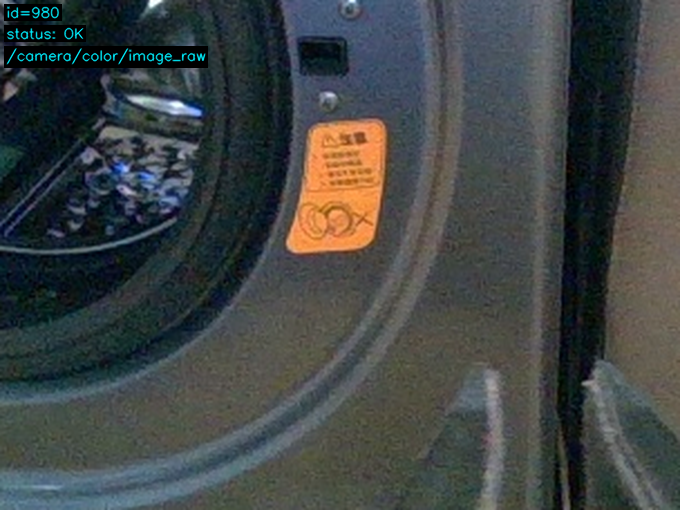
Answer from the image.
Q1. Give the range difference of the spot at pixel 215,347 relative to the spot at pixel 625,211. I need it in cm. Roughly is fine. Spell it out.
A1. Six centimetres.

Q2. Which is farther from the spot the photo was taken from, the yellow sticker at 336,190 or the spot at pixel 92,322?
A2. The spot at pixel 92,322.

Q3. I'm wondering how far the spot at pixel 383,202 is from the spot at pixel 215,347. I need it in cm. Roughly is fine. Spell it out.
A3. Twelve centimetres.

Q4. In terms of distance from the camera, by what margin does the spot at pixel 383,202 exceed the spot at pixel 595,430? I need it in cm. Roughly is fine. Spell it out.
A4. Twenty-six centimetres.

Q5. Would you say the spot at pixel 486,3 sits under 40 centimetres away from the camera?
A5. Yes.

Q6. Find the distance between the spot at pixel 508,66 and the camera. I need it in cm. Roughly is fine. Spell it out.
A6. Thirty-one centimetres.

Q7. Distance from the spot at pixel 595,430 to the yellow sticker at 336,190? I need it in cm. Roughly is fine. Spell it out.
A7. Twenty-seven centimetres.

